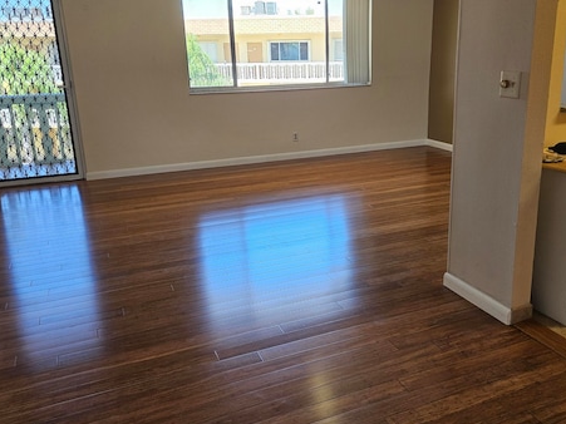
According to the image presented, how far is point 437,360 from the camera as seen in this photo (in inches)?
89.4

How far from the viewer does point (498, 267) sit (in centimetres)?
251

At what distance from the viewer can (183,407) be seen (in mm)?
2106

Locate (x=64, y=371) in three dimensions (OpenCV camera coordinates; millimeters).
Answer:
(-977, 717, 2388)

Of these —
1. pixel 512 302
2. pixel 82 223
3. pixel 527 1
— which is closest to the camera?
pixel 527 1

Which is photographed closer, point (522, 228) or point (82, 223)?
point (522, 228)

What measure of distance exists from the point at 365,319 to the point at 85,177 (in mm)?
4279

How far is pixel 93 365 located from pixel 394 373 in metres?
1.38

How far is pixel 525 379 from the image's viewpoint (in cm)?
210

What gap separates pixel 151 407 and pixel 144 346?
1.55 ft

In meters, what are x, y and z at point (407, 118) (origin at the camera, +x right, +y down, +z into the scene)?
(1.82, -1.37, 7.01)

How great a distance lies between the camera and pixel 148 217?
14.8ft

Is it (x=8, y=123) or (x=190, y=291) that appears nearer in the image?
(x=190, y=291)

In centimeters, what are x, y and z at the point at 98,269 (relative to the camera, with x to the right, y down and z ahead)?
(-123, 38, 349)

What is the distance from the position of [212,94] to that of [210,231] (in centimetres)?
251

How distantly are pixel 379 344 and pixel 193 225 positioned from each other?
2256 millimetres

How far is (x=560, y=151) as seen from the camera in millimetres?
2500

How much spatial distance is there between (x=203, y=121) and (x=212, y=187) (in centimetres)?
113

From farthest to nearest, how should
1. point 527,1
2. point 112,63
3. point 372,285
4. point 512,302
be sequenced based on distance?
point 112,63, point 372,285, point 512,302, point 527,1

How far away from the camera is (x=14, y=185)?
18.7 ft

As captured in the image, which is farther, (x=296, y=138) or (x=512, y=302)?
(x=296, y=138)

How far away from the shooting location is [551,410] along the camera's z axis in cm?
191

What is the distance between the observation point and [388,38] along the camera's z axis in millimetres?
6586
